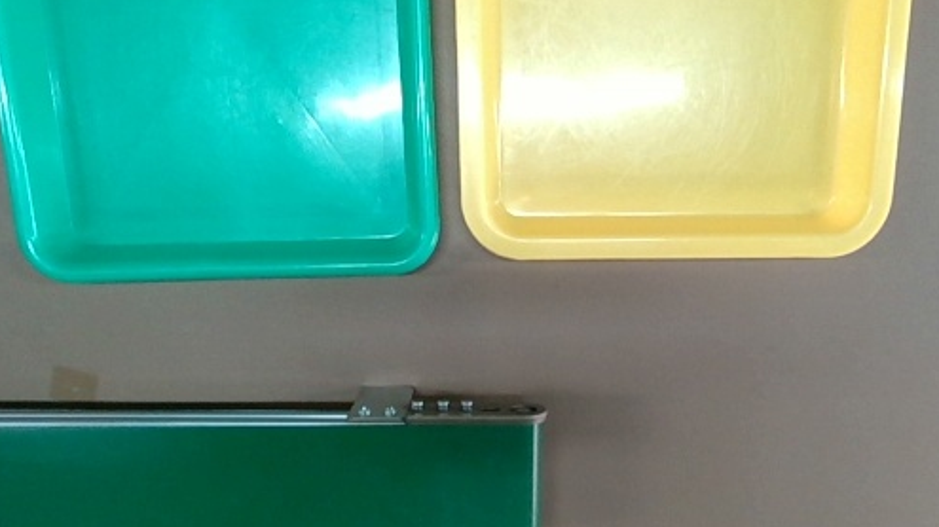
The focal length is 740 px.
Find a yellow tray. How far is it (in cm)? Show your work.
Pixel: (683, 35)
Edges: (460, 64), (903, 64)
Apparent size = 903 − 460 = 443 px
True size ≈ 26.5 cm
Depth = focal length × true size / apparent size = 740 × 26.5 / 443 = 44.3 cm
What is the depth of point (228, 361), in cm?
48.2
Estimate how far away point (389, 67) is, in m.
0.448
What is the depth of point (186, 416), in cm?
42.5
